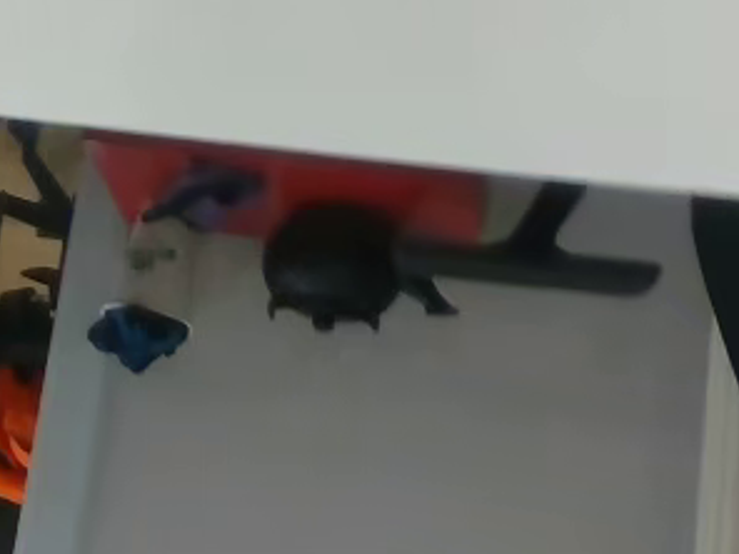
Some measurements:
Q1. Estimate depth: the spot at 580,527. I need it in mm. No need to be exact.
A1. roughly 1365 millimeters

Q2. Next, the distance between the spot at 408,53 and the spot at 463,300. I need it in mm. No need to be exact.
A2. roughly 876 millimeters

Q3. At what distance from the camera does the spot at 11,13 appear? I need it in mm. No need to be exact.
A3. roughly 562 millimeters

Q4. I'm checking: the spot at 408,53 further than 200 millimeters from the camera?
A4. yes

